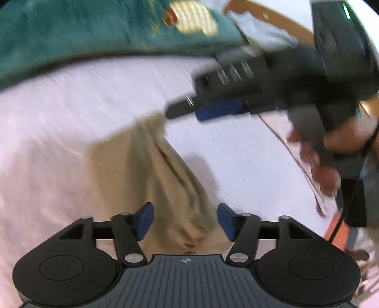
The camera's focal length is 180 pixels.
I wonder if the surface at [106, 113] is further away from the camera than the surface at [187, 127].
No

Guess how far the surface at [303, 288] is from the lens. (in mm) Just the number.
39

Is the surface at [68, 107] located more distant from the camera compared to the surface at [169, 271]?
Yes

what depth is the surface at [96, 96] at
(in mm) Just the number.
330

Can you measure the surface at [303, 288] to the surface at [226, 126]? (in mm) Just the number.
428

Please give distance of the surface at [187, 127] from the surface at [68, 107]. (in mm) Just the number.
262

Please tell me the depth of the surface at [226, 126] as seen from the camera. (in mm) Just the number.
441

